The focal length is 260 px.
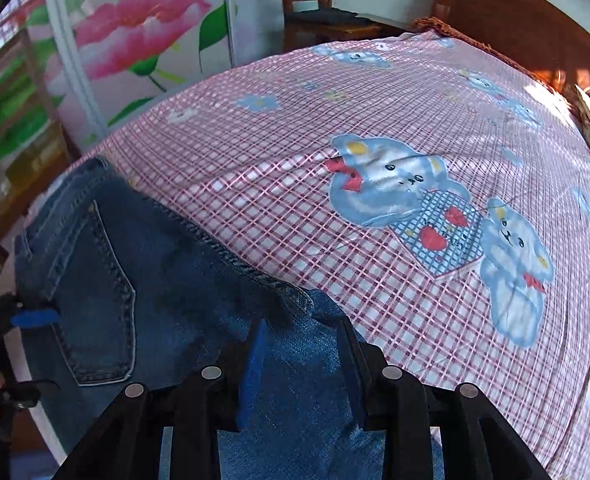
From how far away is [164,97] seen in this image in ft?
3.548

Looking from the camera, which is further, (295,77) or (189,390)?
(295,77)

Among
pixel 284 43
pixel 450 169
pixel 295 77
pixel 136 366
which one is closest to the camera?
pixel 136 366

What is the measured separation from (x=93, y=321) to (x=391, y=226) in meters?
0.301

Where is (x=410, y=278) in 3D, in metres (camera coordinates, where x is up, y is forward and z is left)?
(-0.034, 0.220, -0.106)

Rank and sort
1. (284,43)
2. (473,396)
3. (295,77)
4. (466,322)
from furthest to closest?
(284,43), (295,77), (466,322), (473,396)

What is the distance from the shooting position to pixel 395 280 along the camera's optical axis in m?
0.219

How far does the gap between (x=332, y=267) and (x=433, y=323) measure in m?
0.104

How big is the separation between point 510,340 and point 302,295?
8.67 inches

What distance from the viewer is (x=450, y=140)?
35.4 centimetres

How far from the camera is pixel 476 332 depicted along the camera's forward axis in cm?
19.1

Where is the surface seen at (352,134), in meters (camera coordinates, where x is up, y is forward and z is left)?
(0.147, 0.335, -0.078)

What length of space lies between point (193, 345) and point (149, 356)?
0.040 metres

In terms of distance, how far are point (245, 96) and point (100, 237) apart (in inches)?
12.70

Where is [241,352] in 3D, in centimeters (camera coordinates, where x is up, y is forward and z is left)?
(-4.4, 9.6, 2.1)

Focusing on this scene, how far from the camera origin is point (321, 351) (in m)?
0.170

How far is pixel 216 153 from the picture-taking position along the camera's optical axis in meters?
0.307

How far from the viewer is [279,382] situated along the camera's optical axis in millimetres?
162

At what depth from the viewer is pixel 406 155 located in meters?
0.318

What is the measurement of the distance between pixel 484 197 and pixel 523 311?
0.532 ft

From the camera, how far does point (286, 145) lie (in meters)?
0.315

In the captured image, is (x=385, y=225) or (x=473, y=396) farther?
(x=385, y=225)

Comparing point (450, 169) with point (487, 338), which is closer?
point (487, 338)
